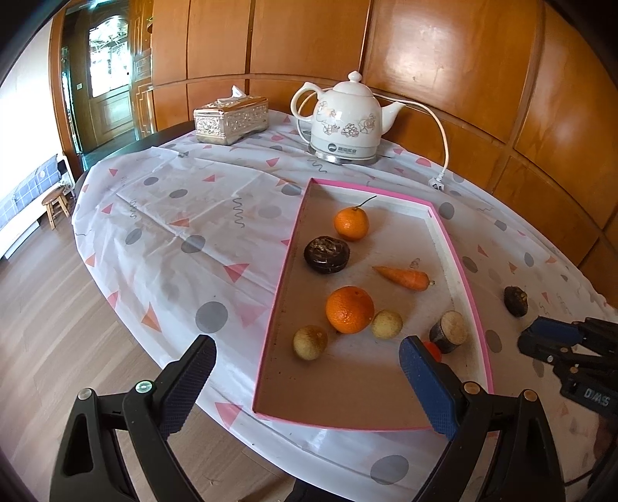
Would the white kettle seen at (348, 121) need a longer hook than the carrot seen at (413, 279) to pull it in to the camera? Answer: yes
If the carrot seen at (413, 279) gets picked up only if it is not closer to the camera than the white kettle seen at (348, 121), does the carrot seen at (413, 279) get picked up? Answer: no
